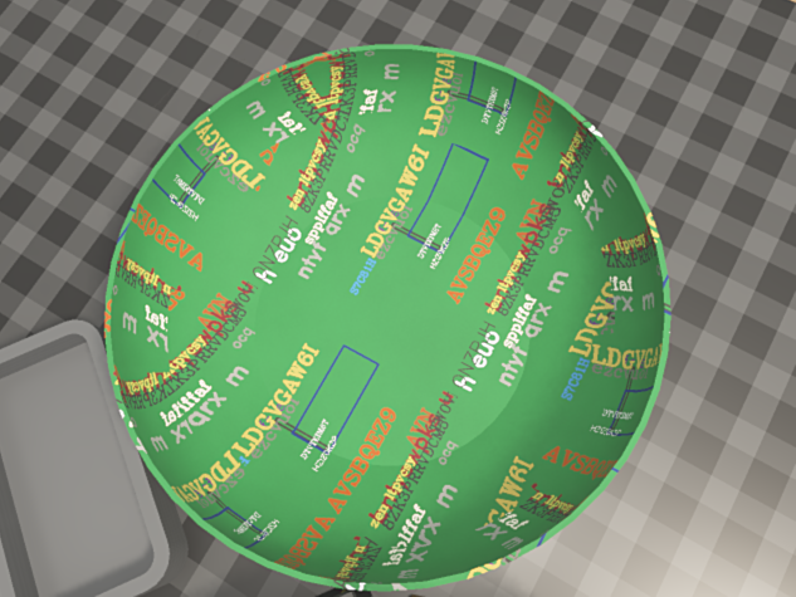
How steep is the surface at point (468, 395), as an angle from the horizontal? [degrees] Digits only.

0

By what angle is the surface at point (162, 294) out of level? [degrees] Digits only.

59

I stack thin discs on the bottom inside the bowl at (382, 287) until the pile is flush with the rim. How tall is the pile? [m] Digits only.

0.052

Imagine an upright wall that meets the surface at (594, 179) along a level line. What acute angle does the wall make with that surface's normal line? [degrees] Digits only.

72

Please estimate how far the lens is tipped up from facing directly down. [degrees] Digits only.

16

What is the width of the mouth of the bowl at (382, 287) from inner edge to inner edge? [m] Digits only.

0.186

